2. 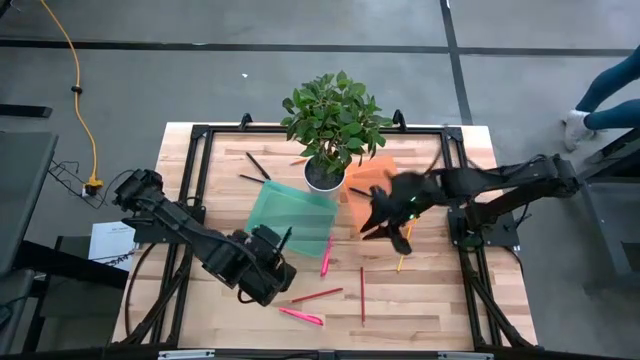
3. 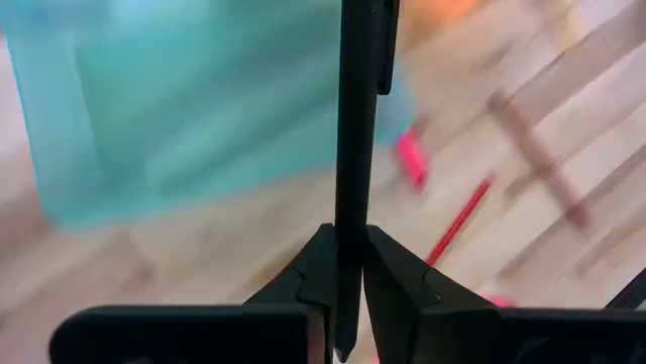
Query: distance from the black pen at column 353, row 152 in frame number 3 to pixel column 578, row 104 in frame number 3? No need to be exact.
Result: roughly 15 inches
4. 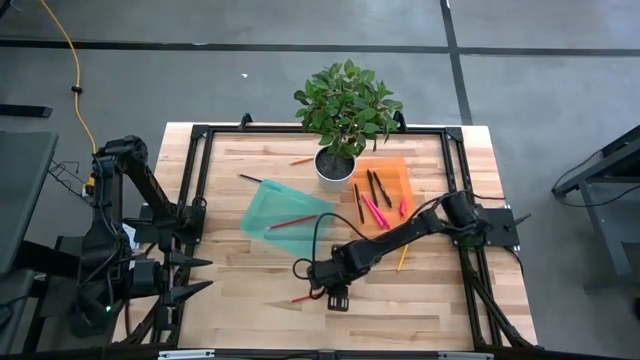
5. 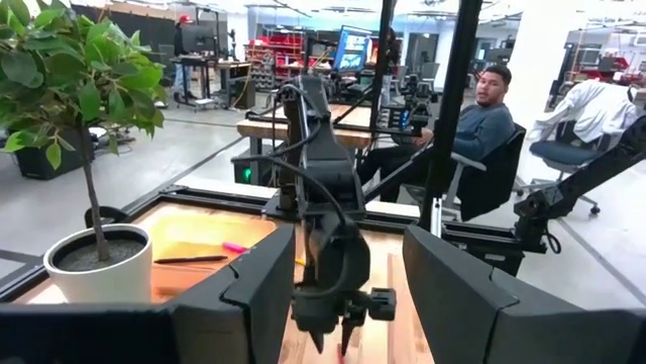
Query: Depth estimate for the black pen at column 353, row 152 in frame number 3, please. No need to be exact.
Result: roughly 4 inches
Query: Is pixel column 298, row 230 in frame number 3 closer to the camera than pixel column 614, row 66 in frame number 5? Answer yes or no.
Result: yes
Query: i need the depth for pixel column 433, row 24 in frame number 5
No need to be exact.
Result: roughly 188 inches
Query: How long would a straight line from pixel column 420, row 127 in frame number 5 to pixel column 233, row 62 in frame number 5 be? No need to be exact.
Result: roughly 171 inches
